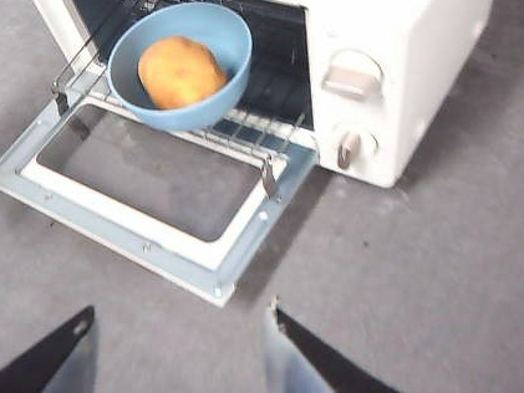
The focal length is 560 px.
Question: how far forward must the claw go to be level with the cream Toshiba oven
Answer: 23.3 cm

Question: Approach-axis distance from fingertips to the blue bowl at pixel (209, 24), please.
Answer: 37.2 cm

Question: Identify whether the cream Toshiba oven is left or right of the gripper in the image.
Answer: Right

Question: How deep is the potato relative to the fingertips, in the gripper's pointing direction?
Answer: 33.1 cm

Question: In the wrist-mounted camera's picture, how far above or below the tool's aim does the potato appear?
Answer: Up by 1.5 cm

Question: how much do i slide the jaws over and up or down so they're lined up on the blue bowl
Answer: Right by 2.4 cm, then up by 4.9 cm

